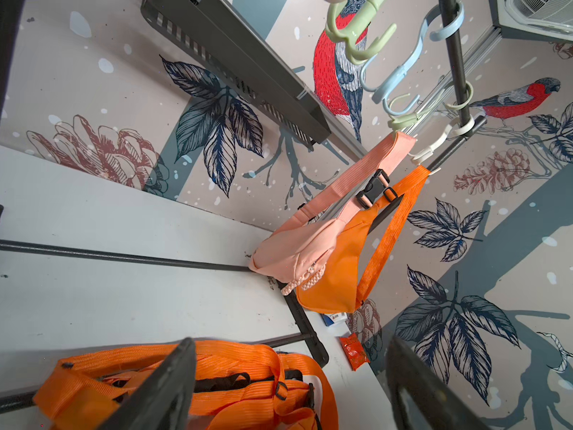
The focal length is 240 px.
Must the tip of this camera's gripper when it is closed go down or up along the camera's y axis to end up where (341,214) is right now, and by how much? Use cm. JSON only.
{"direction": "up", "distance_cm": 5.0}

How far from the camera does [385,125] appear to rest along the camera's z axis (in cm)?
85.1

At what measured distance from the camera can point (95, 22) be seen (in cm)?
41.4

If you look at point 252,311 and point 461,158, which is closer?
point 252,311

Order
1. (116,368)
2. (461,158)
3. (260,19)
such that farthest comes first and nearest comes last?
1. (461,158)
2. (260,19)
3. (116,368)

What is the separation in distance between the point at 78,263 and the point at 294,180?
613 millimetres

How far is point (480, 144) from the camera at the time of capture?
27.13 inches

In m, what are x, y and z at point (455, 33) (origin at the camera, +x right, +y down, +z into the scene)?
(0.215, -0.216, 0.300)

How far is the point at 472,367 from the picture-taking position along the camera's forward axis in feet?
1.966

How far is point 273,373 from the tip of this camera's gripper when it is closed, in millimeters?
427

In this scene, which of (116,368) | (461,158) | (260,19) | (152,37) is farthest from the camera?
(461,158)

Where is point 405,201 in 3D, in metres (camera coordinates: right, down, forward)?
(0.266, -0.029, 0.535)

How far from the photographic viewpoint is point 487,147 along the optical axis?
2.212 feet

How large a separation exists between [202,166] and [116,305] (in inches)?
15.40

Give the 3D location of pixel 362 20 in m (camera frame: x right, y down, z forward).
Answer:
(0.075, -0.179, 0.233)

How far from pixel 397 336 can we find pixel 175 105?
0.849m

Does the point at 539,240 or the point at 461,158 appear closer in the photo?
the point at 539,240

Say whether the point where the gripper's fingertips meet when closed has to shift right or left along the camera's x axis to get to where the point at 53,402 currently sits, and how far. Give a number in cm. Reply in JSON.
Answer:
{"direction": "left", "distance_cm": 21.9}

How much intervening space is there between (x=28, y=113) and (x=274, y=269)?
0.534 metres

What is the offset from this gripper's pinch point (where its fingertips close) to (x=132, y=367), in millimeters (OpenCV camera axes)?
(-197, 134, 217)

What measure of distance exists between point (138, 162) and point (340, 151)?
616mm

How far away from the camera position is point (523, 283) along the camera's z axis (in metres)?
0.564

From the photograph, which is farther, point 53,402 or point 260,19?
point 260,19

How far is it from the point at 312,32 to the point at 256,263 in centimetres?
52.7

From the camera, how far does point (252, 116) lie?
641 mm

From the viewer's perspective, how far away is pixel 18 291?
31.0 cm

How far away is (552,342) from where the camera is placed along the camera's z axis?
51.7 centimetres
